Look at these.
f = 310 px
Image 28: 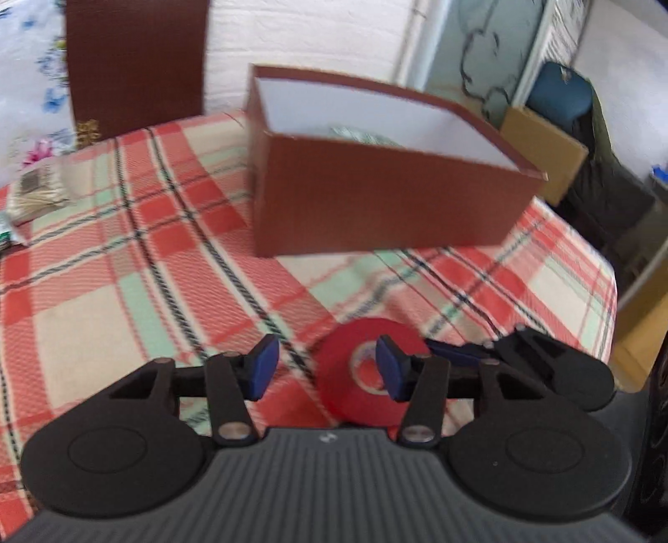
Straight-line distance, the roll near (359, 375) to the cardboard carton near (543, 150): 121.2 cm.
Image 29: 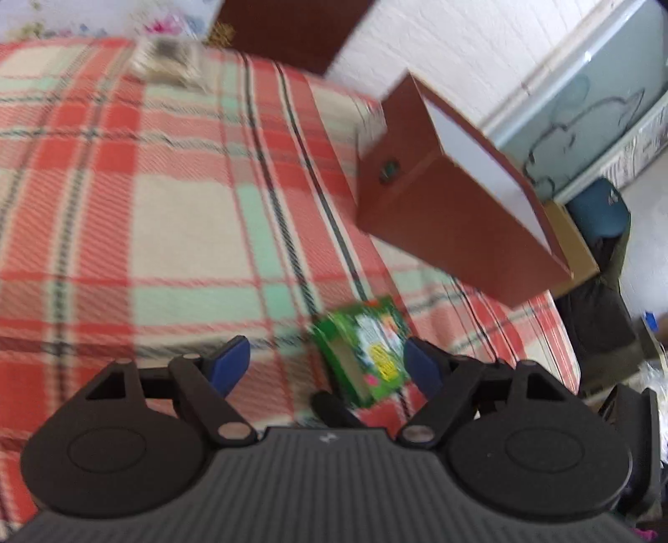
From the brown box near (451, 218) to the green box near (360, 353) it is 14.0 cm.
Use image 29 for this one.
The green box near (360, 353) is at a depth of 17.5 cm.
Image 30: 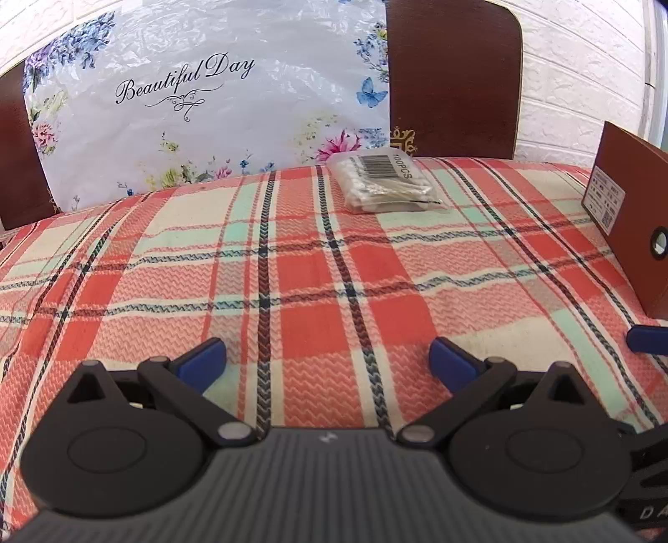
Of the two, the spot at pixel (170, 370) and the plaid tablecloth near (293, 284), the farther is the plaid tablecloth near (293, 284).
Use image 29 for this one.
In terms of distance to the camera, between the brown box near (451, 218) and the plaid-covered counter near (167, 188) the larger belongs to the brown box.
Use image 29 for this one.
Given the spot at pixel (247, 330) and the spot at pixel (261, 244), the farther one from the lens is the spot at pixel (261, 244).
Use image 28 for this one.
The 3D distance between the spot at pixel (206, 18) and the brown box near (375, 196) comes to 36.3 cm.
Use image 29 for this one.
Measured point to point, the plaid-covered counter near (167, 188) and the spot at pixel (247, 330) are 10.9 cm apart.
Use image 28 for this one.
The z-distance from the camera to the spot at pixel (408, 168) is 19.5 cm.
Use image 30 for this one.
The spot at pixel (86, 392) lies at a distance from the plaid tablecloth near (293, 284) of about 12.6 cm.
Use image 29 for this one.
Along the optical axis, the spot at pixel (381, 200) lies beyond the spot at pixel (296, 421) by 9.3 cm.
